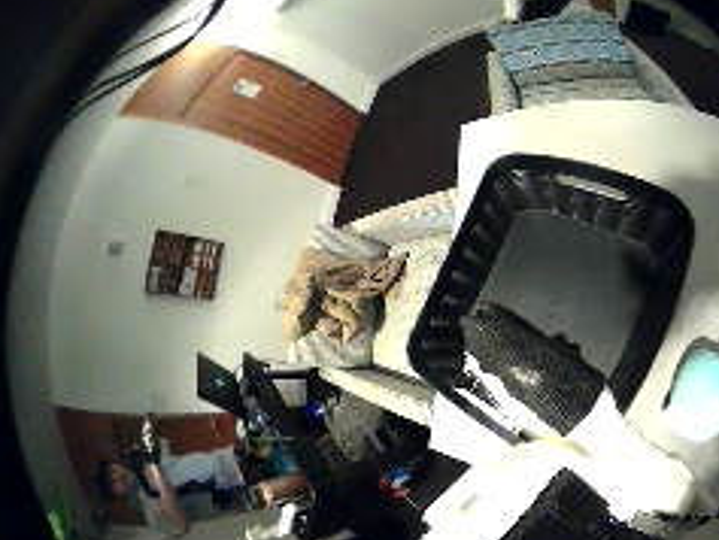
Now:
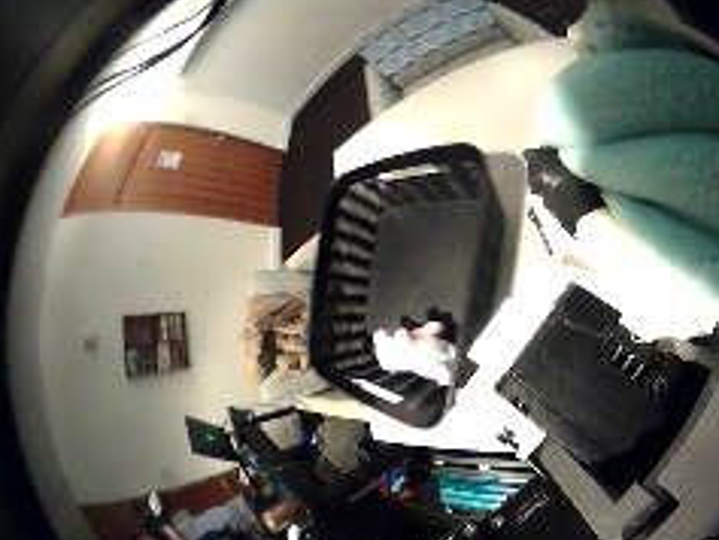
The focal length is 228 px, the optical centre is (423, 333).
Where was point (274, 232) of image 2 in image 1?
[334, 190]
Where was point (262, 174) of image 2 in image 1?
[336, 129]
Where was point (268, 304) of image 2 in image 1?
[324, 262]
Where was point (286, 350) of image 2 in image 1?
[331, 315]
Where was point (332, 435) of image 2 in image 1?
[344, 412]
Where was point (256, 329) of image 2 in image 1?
[305, 284]
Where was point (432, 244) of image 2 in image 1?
[576, 265]
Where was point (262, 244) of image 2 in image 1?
[319, 198]
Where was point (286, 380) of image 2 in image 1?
[323, 346]
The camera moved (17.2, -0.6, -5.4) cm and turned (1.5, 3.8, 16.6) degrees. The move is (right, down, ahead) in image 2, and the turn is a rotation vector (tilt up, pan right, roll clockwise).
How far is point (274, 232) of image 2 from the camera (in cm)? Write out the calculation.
In image 1: (334, 190)
Lens distortion: too large to triangulate
Depth by eye ≈ 234.8 cm
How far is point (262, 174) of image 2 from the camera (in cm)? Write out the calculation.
In image 1: (336, 129)
Lens distortion: too large to triangulate
Depth by eye ≈ 213.7 cm
